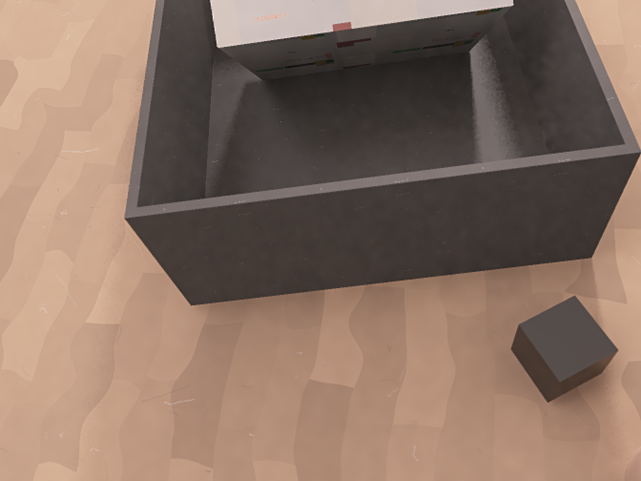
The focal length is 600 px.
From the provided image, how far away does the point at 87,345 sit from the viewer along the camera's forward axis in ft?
1.50

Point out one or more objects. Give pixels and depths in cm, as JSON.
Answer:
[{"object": "block", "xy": [562, 348], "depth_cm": 35.9}]

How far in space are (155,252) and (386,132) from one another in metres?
0.23

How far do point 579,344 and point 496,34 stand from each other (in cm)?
32.8

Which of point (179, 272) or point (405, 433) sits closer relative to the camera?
point (405, 433)

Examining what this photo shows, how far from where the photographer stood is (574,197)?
366mm

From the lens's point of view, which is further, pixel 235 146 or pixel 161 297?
pixel 235 146

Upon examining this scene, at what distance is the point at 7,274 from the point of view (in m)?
0.50

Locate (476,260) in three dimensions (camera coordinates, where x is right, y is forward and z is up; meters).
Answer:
(0.111, 0.426, -0.014)

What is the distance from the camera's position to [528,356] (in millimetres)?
379

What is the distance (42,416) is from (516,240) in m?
0.35

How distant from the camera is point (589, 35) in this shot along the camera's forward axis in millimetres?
385

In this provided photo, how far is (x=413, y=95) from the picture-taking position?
1.763 ft

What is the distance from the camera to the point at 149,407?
42.4 cm

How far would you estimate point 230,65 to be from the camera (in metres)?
0.59

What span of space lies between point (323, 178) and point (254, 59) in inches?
4.30

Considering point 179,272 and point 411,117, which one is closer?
point 179,272

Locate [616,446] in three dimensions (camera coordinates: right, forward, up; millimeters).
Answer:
(183, 365, -127)
